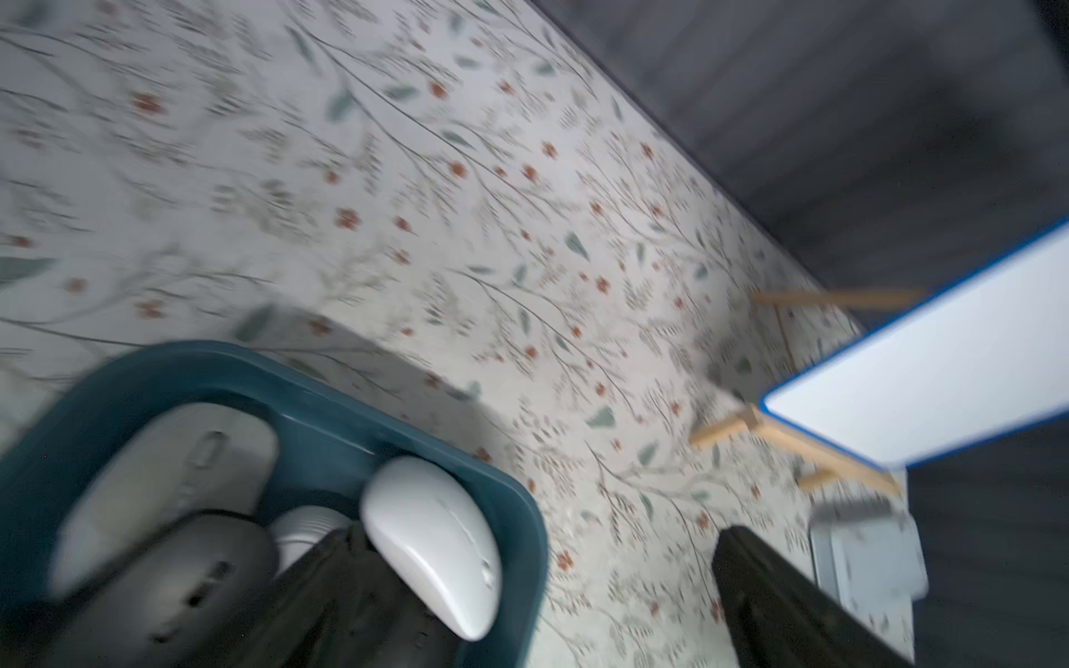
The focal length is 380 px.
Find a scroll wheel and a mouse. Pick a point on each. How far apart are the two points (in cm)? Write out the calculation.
Scroll wheel: at (213, 441), depth ≈ 19.7 cm
Mouse: at (428, 532), depth ≈ 20.9 cm
Difference across the image ≈ 12.2 cm
Depth difference = 20.9 - 19.7 = 1.2 cm
Total distance = √(difference across the image² + depth difference²) = √(12.2² + 1.2²) = 12.3 cm
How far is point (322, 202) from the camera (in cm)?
27.6
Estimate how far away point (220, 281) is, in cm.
23.8
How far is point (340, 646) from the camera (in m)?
0.086
